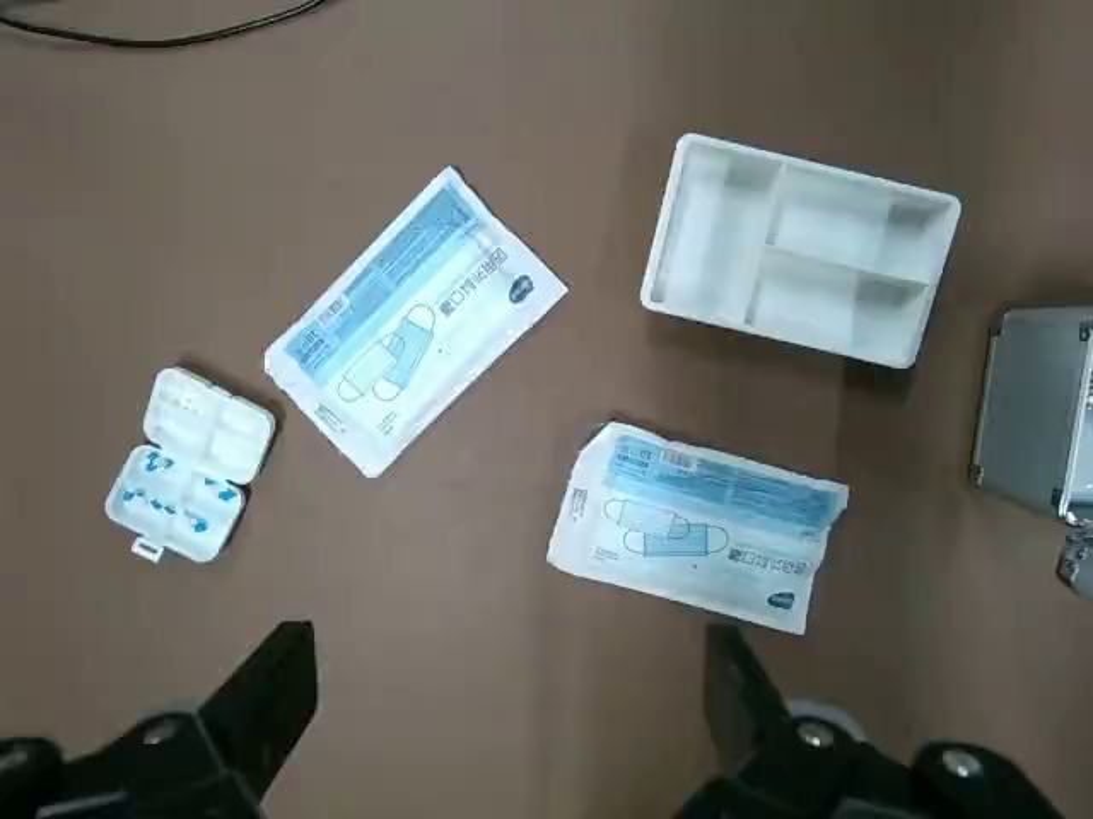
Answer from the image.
What does the small pill box at 176,493 measure across? Measure in meters. around 0.110 metres
